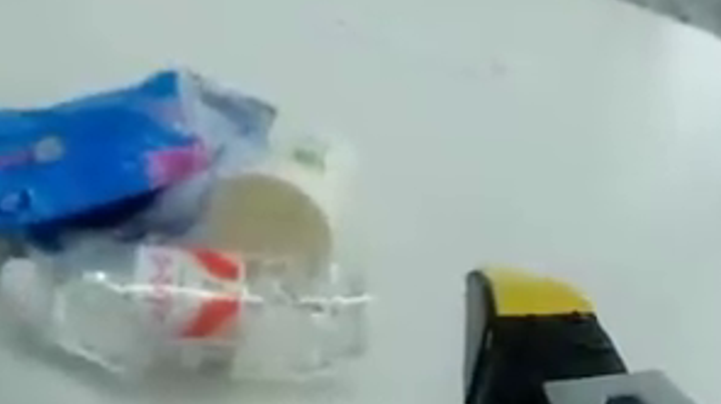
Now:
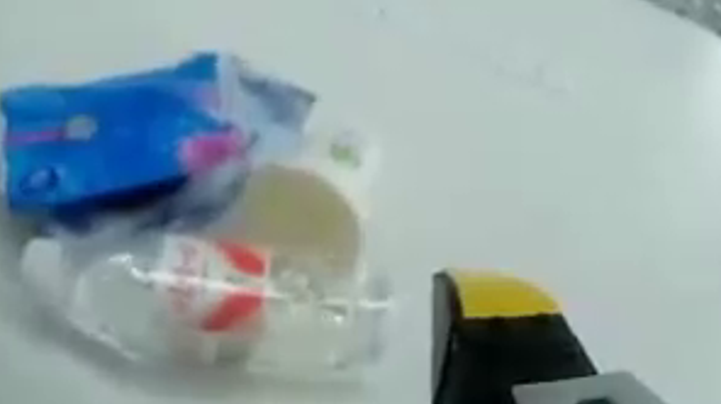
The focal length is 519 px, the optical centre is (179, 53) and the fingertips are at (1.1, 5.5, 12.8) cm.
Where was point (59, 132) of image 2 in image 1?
[28, 154]
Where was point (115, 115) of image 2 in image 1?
[82, 135]
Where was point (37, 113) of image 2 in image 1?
[6, 136]
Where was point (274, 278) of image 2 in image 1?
[249, 282]
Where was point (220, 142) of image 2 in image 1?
[186, 155]
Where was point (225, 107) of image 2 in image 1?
[189, 122]
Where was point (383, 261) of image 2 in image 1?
[356, 259]
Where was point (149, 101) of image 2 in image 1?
[114, 119]
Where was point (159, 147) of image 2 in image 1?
[127, 163]
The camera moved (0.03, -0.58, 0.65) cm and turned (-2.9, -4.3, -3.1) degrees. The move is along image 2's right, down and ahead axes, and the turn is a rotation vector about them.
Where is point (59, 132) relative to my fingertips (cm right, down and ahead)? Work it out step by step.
Match in image 1: (28, 154)
Lens distortion: too large to triangulate
Depth ≈ 28.6 cm
Right of the camera ≈ -6.8 cm
Down from the camera ≈ 4.5 cm
From the fingertips = (right, down, depth) - fingertips = (-6.8, 4.5, 28.6) - (1.1, 5.5, 12.8) = (-7.9, -1.0, 15.8) cm
Would closing now pinch that exact spot? no
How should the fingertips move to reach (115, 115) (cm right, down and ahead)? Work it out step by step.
Match in image 1: (82, 135)
Lens distortion: too large to triangulate
Depth ≈ 29.4 cm
Right of the camera = (x - centre x) * depth / focal length = (115 - 179) * 29.4 / 519 = -3.6 cm
Down from the camera = (y - centre y) * depth / focal length = (115 - 53) * 29.4 / 519 = 3.5 cm
From the fingertips = (right, down, depth) - fingertips = (-3.6, 3.5, 29.4) - (1.1, 5.5, 12.8) = (-4.7, -2.0, 16.6) cm
Would closing now pinch that exact spot? no
